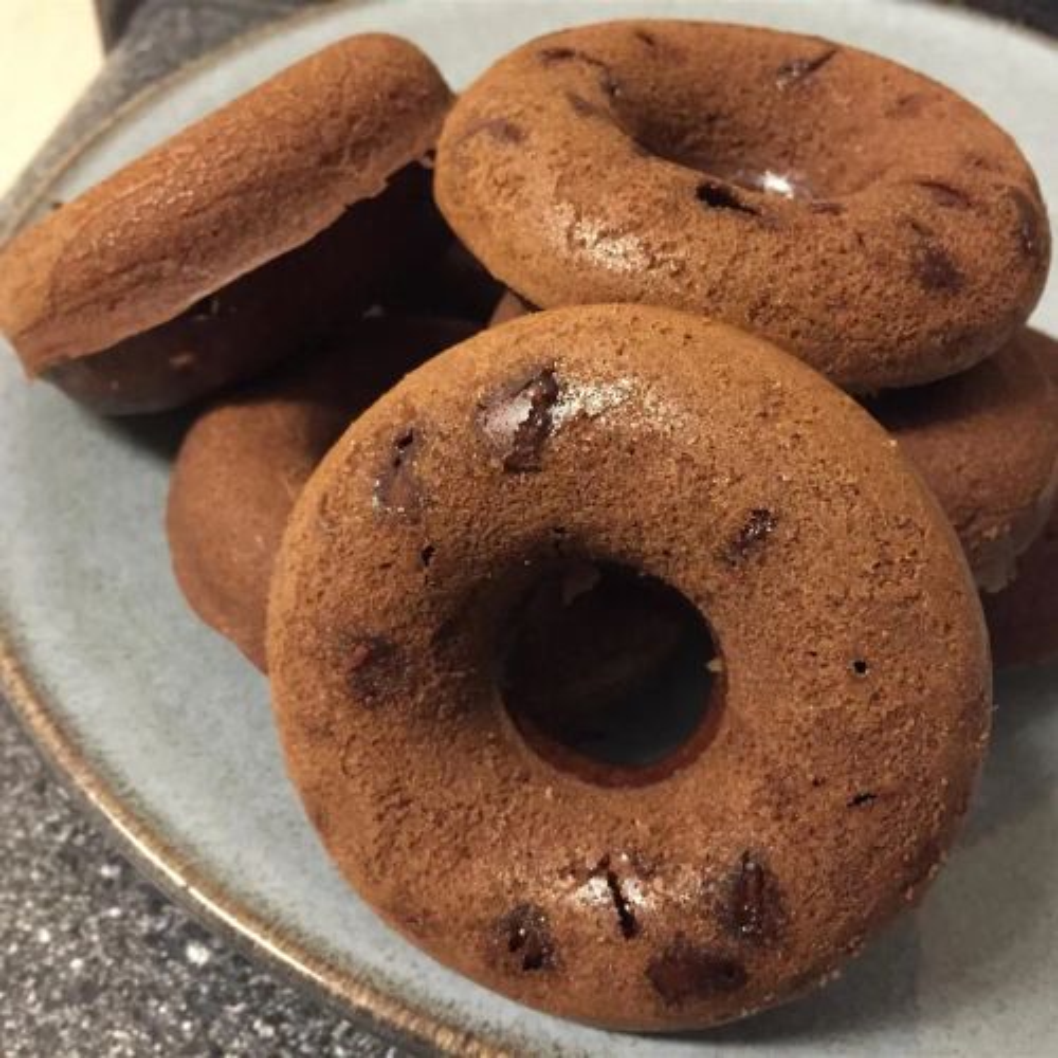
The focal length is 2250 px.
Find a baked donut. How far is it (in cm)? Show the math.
Location: (771, 731)
Edge pixels: (365, 413), (891, 915)
Size in the image = √((891 − 365)² + (915 − 413)²) = 727 px
Real size ≈ 7.2 cm
Distance from the camera = focal length × real size / size in the image = 2250 × 7.2 / 727 = 22.3 cm
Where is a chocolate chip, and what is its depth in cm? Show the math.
Location: (521, 420)
Edge pixels: (504, 468), (542, 369)
Size in the image = √((542 − 504)² + (468 − 369)²) = 106 px
Real size ≈ 1.1 cm
Distance from the camera = focal length × real size / size in the image = 2250 × 1.1 / 106 = 23.3 cm
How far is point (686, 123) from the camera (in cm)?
26.4
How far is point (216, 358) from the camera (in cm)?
26.8
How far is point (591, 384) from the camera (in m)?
0.222
